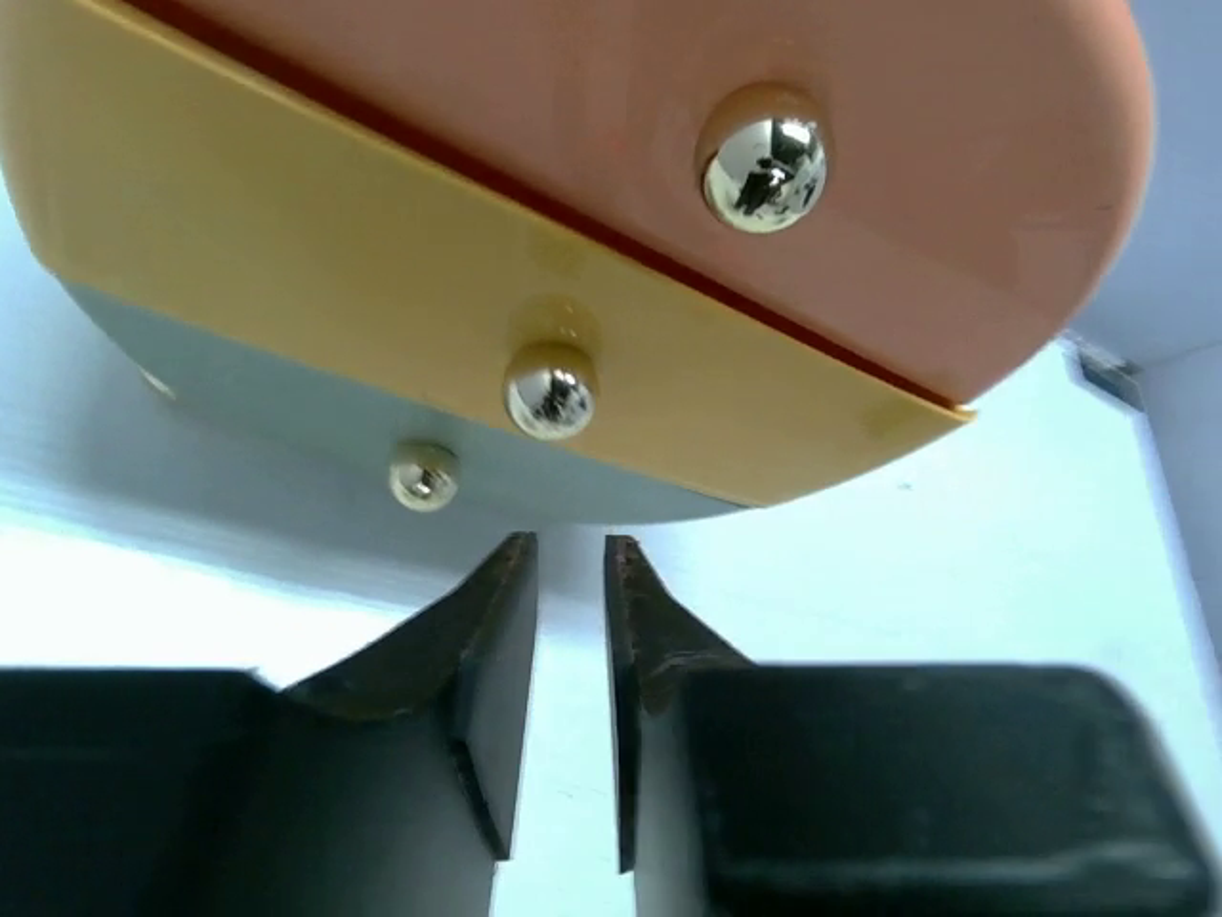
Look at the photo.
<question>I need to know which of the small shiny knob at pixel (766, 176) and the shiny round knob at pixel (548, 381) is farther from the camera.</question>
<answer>the shiny round knob</answer>
